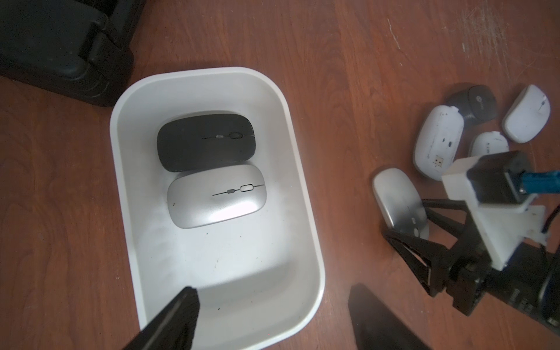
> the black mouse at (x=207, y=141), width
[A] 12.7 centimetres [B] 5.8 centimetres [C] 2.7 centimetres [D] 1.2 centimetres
B
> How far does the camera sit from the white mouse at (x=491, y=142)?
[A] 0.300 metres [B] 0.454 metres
A
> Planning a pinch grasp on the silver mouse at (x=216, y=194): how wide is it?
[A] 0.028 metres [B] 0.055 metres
B
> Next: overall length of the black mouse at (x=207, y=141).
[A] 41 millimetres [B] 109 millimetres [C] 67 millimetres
B
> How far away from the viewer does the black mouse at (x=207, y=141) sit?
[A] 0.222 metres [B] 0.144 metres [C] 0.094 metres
A
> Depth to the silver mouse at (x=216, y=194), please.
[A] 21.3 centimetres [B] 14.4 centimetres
A
